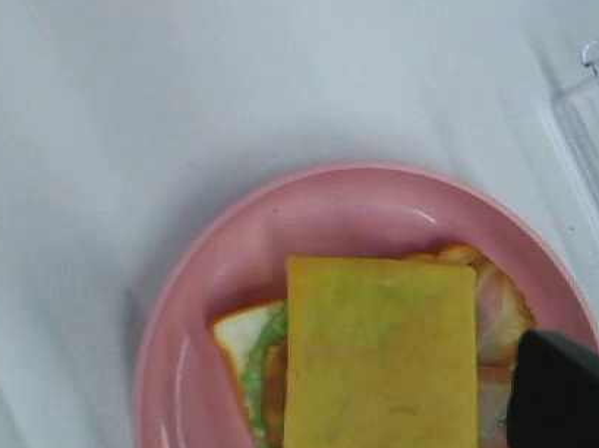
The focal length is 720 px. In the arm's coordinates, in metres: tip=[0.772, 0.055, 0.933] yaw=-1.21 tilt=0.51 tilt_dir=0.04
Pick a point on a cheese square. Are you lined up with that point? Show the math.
Cheese square: at (381, 378)
Spot straight below the gripper: (146, 325)
Gap right in the picture ≈ 0.095 m
Gap up in the picture ≈ -0.020 m
Picture right, in the arm's axes = (cos(yaw), sin(yaw)) = (cos(-1.21), sin(-1.21)) = (0.353, -0.936)
Picture up, in the arm's axes = (-sin(yaw), cos(yaw)) = (0.936, 0.353)
Move = gap right × picture right + gap up × picture up = 0.095 × (0.353, -0.936) + (-0.020) × (0.936, 0.353) = (0.015, -0.096) m
New position = tip + move = (0.772, 0.055) + (0.015, -0.096) = (0.787, -0.041) m
Length of the move = √(0.015² + (-0.096)²) = 0.097 m
Lined up (within 0.02 m)? 0.097 ≥ 0.02, so no
